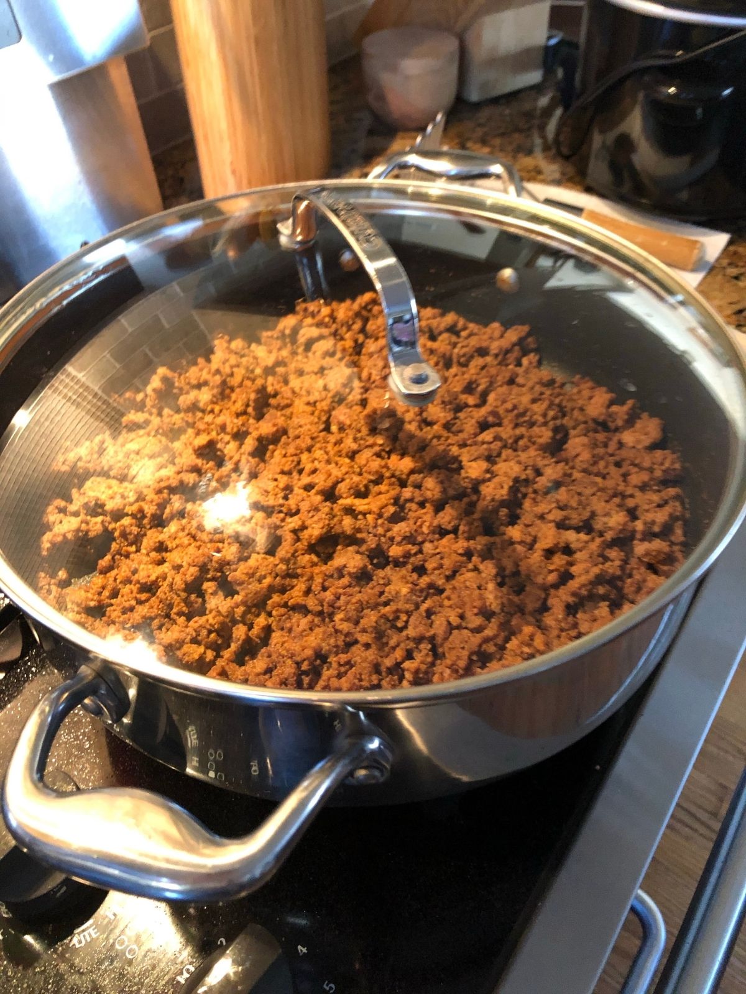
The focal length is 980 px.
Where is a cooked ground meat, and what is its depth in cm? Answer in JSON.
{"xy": [364, 507], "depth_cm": 41.1}
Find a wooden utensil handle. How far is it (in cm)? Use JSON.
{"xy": [653, 241], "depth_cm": 59.9}
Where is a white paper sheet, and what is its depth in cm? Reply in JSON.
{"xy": [641, 218], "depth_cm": 64.1}
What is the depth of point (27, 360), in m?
0.46
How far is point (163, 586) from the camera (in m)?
0.40
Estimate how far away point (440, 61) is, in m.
0.68
